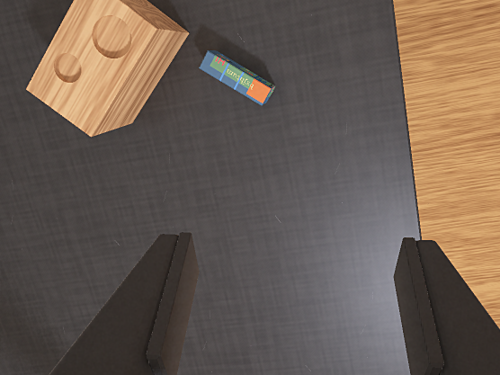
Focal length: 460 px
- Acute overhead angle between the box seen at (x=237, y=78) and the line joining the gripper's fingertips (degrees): 29
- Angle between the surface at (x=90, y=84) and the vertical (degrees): 90
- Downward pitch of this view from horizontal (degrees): 71
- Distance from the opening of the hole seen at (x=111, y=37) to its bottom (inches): 0.3
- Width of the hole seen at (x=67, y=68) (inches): 0.9
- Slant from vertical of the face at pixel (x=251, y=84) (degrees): 89
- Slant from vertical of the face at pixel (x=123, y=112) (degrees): 0
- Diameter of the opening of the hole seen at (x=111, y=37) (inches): 1.2
